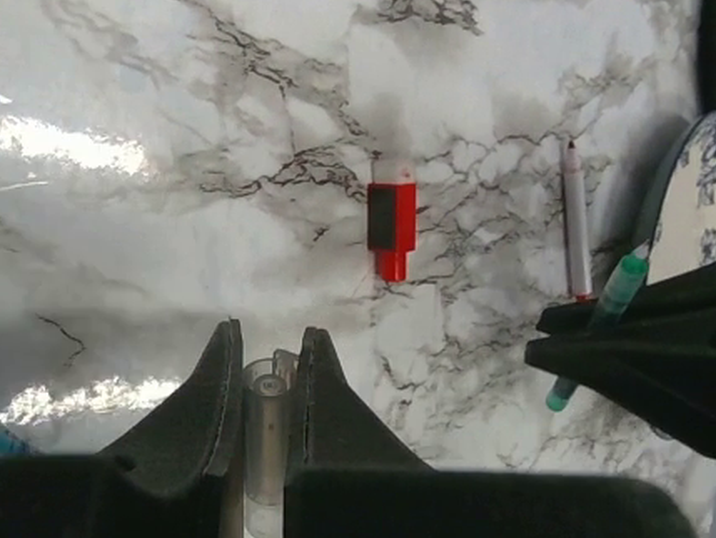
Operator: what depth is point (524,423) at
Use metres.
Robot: approximately 0.336 metres
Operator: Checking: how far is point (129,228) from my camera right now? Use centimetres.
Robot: approximately 15.7 centimetres
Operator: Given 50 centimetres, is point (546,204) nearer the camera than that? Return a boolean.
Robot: true
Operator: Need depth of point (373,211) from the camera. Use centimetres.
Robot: approximately 22.1 centimetres
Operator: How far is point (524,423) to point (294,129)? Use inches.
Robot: approximately 8.4 inches
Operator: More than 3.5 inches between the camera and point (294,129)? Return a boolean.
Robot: true
